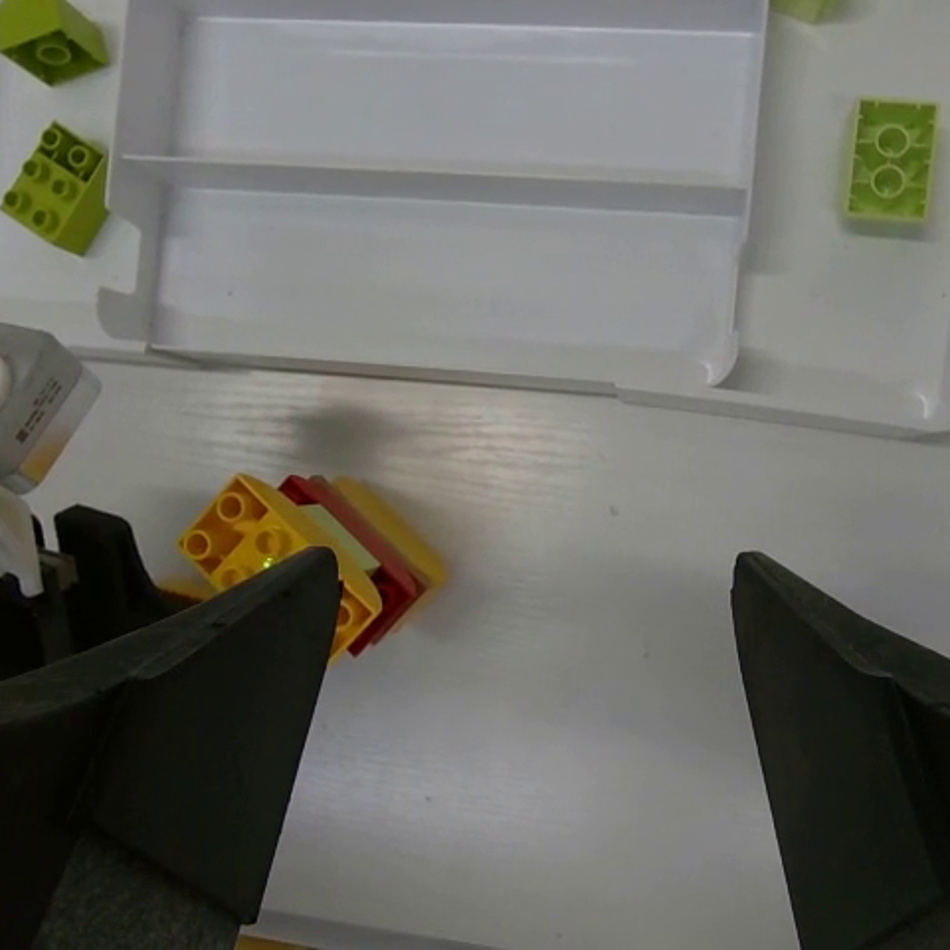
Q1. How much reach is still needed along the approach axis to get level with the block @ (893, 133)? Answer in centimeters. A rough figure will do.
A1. 22 cm in the pointing direction.

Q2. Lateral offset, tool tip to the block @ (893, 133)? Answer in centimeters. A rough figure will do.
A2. Roughly 14 cm to the right.

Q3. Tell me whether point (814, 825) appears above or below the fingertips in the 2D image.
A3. Point (814, 825) appears below the fingertips in the 2D image.

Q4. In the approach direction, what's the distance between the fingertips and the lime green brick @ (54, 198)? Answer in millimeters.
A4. It's 228 mm.

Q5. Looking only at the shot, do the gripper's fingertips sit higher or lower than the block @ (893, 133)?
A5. The gripper's fingertips are lower in the shot.

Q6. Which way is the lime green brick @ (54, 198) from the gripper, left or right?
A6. left

